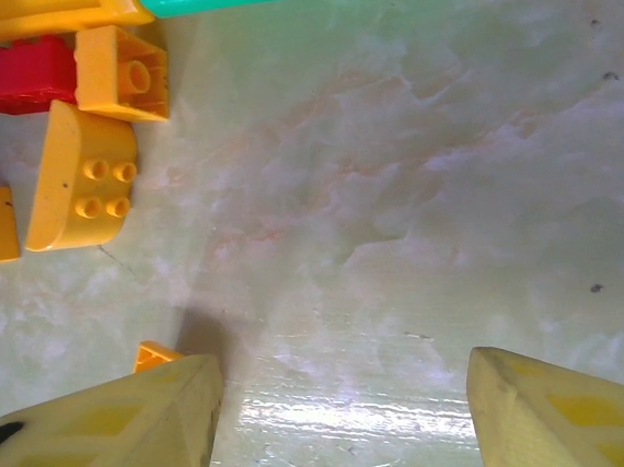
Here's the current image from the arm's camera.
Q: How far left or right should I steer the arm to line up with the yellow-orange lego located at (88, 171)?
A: 4.0 in left
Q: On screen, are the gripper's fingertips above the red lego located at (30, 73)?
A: no
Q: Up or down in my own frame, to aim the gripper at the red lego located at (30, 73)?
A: up
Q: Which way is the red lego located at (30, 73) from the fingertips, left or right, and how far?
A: 5.1 in left
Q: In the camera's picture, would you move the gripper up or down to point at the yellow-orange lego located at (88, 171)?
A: up
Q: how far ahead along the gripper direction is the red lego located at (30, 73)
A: 4.4 in
